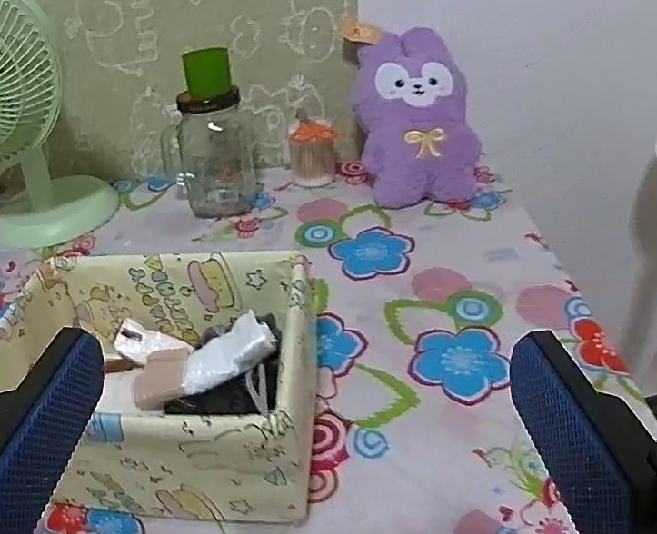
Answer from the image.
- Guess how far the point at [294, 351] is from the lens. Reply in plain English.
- I'd say 29.2 centimeters.
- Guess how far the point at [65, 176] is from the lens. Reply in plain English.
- I'd say 74.1 centimeters.
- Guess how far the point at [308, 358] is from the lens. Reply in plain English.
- I'd say 33.4 centimeters.
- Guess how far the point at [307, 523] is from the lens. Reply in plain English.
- I'd say 30.4 centimeters.
